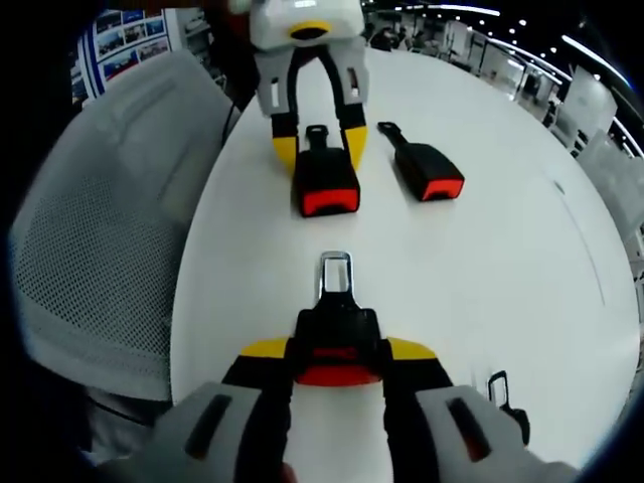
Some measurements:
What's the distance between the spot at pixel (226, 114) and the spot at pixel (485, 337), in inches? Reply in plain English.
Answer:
My estimate is 18.0in.
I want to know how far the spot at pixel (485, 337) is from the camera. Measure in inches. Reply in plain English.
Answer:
The camera is 4.7in from the spot at pixel (485, 337).
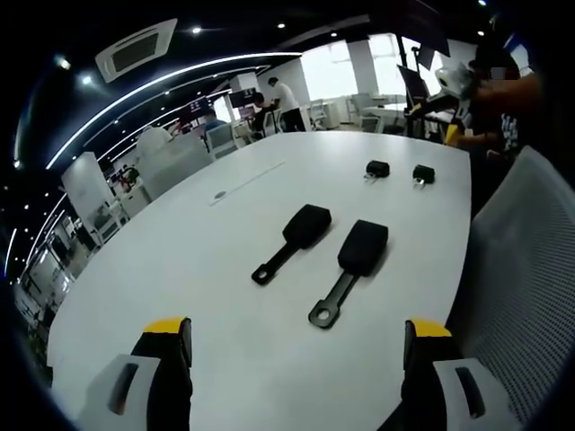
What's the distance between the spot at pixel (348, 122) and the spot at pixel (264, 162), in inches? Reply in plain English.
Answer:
My estimate is 158.8in.
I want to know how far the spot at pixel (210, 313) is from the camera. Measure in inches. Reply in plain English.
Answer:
The camera is 8.9in from the spot at pixel (210, 313).
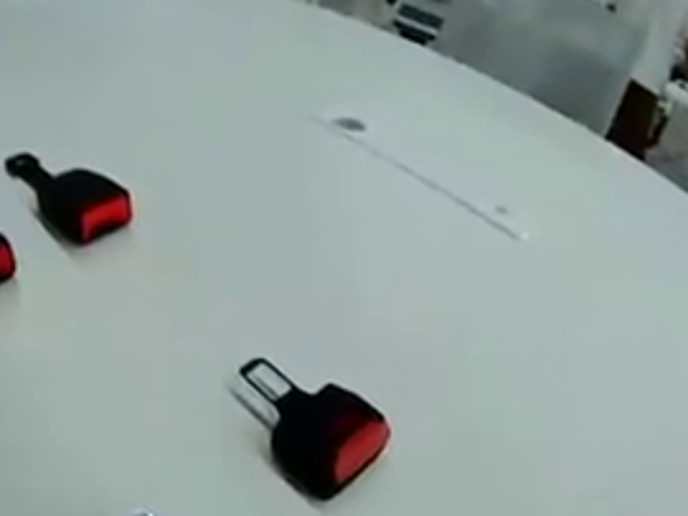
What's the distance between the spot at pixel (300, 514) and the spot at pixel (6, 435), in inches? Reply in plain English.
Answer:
My estimate is 6.1in.
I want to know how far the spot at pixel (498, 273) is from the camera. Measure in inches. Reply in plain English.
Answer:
The camera is 18.2in from the spot at pixel (498, 273).
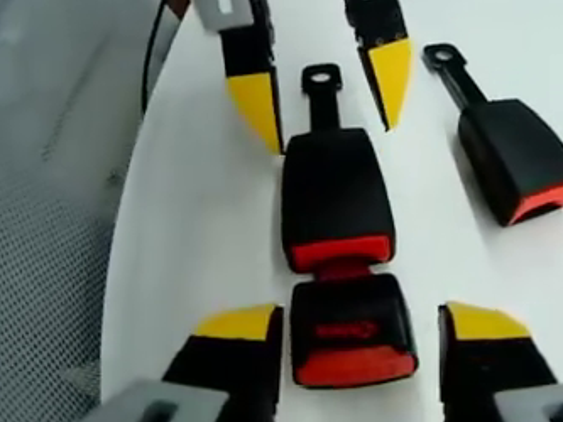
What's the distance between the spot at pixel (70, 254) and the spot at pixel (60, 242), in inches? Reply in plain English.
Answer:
My estimate is 0.4in.
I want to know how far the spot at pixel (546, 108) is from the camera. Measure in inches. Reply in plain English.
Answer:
The camera is 7.5in from the spot at pixel (546, 108).
